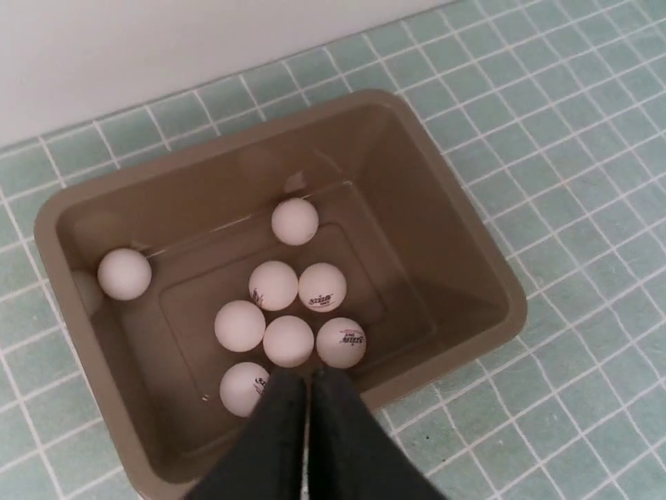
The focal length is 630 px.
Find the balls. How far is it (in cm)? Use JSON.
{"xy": [287, 340], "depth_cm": 47.5}
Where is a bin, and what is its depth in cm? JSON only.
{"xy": [430, 194], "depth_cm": 51.0}
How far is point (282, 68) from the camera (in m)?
0.63
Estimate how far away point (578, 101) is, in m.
0.69
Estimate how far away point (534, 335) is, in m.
0.56
